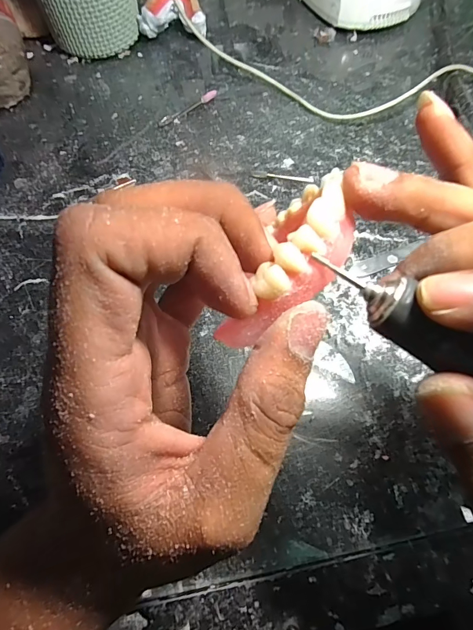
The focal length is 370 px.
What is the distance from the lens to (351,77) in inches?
14.19

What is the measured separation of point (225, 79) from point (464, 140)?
29.8 cm

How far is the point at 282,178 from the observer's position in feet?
1.01

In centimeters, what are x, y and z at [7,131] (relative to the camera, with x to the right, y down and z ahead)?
(-20.0, -16.0, 32.6)

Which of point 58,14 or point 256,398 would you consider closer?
point 256,398

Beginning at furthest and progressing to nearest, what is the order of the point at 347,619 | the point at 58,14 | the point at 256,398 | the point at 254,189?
the point at 58,14
the point at 254,189
the point at 347,619
the point at 256,398

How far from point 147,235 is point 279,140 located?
287 millimetres

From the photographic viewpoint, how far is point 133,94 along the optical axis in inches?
13.71

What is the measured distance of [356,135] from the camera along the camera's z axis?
12.94 inches

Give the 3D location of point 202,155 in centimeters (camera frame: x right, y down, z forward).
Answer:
(-2.9, -13.6, 31.8)

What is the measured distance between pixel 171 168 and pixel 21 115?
0.15 m

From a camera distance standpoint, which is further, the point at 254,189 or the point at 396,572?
the point at 254,189

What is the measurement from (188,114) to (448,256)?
12.28 inches

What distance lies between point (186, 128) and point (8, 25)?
0.16 m

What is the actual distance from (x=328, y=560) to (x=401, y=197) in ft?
0.63

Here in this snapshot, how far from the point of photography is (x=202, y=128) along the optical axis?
0.33 meters

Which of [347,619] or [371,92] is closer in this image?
[347,619]

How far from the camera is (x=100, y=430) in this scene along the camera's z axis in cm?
8.6

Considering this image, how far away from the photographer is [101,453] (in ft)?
0.29

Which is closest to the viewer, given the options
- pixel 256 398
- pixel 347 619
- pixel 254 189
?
pixel 256 398

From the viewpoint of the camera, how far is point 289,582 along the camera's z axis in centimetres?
19.6

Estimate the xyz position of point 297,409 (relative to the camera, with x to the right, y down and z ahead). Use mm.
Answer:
(16, 25, 99)

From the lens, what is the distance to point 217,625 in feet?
0.62
